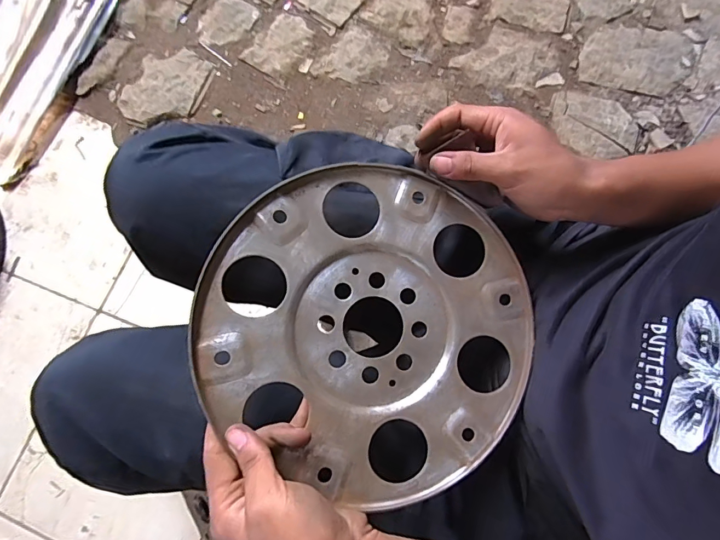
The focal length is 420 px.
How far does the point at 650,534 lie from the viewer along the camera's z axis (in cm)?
24.9

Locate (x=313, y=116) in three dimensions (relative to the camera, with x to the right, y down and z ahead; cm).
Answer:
(-10.2, -35.4, 97.3)

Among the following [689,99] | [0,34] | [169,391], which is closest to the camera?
[169,391]

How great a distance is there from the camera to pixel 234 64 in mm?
1030

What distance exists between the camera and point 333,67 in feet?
3.207

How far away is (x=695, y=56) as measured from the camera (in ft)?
2.792

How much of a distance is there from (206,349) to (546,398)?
26.5 centimetres

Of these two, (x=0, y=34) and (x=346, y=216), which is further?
(x=0, y=34)

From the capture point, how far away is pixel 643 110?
84.8 cm

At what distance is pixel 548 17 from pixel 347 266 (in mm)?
938

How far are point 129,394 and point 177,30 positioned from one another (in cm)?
101.4

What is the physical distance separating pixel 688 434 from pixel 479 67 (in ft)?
2.963

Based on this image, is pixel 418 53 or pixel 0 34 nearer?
pixel 418 53

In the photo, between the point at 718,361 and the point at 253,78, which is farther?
the point at 253,78

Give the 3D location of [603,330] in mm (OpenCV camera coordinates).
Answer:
(198, 49, 318)

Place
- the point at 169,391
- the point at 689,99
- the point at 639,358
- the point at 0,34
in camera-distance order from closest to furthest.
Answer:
the point at 639,358 < the point at 169,391 < the point at 689,99 < the point at 0,34

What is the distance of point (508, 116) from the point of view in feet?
1.062

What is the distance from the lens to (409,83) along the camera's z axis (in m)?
0.945

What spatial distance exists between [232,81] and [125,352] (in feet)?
2.721

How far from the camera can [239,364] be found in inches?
12.59

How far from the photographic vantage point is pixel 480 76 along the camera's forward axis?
924 millimetres

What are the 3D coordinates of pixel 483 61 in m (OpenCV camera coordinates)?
(0.287, -0.481, 0.932)

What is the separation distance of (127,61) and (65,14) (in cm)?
17.2
